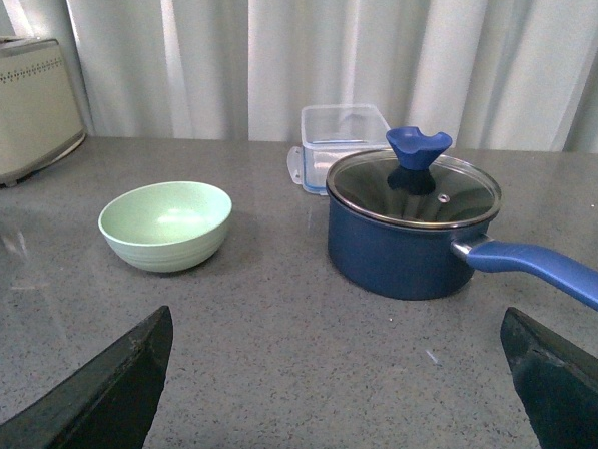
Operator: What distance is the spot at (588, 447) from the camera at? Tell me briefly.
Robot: Estimated at 7.4 centimetres.
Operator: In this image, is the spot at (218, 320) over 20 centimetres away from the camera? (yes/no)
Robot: yes
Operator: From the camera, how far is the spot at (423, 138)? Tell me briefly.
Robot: It's about 38.8 centimetres away.
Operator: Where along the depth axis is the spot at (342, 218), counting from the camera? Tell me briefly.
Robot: Estimated at 38.2 centimetres.
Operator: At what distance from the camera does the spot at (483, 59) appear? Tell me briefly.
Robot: Approximately 68.8 centimetres.
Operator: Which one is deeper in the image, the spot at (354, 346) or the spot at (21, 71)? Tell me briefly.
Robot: The spot at (21, 71), I'd say.
